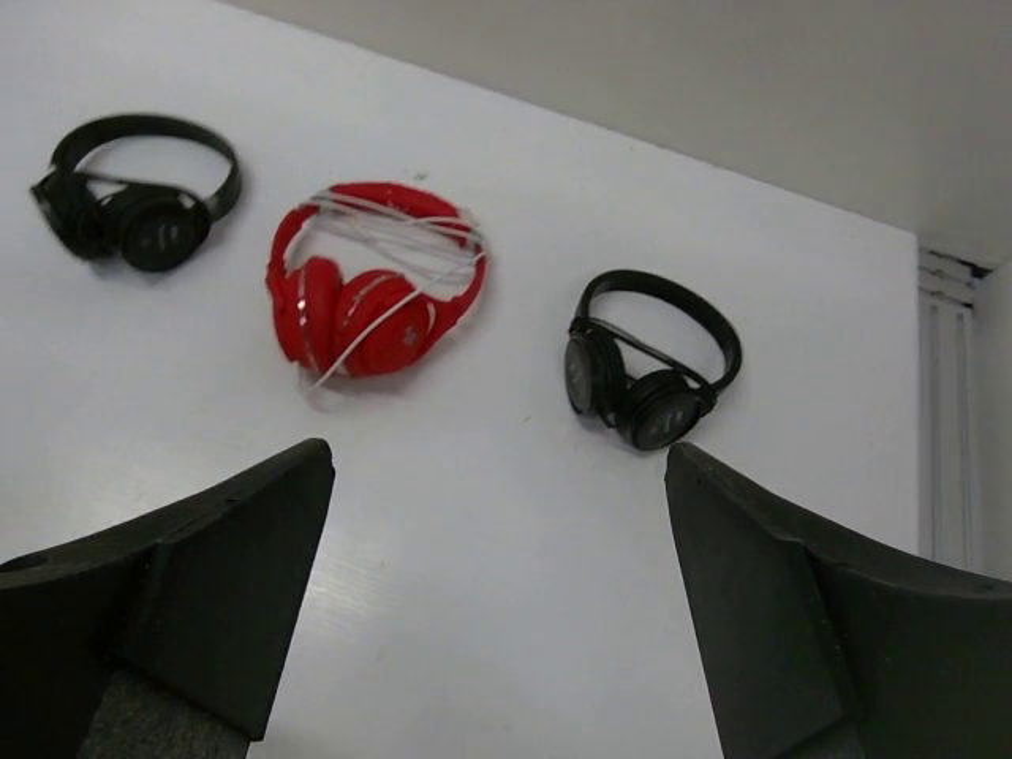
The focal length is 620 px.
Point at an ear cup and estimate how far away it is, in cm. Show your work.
Pixel: (658, 411)
Edges: (627, 441), (687, 381)
Size in pixels = sqrt((687 - 627)^2 + (441 - 381)^2) = 85 px
Physical size ≈ 6.6 cm
Depth = focal length * physical size / size in pixels = 620 * 6.6 / 85 = 48.1 cm
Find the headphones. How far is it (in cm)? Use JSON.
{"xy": [155, 225], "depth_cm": 48.7}
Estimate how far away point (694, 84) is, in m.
0.60
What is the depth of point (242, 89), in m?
0.62
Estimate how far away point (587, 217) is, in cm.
61.7
